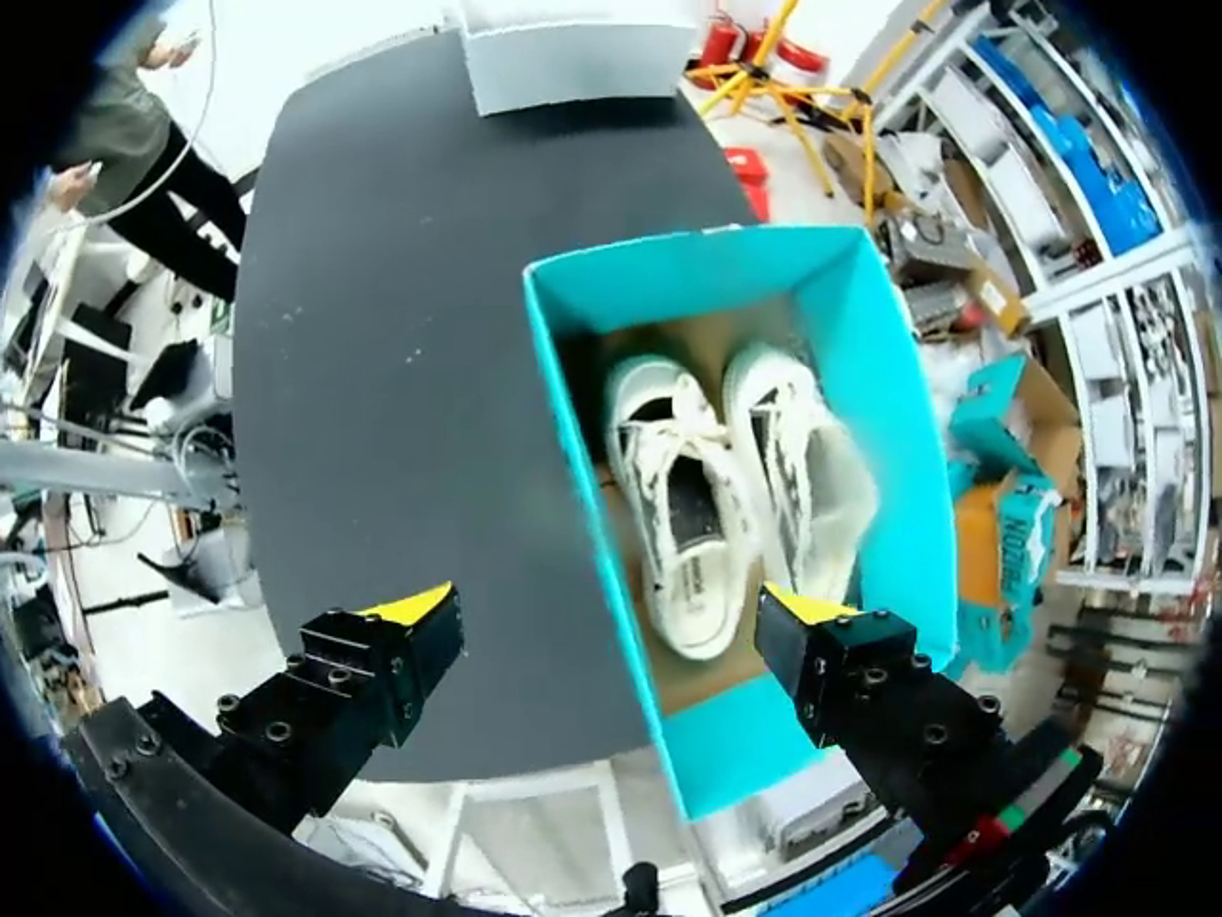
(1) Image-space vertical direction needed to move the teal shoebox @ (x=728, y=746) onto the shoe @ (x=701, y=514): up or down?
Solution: up
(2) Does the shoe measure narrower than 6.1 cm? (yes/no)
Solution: no
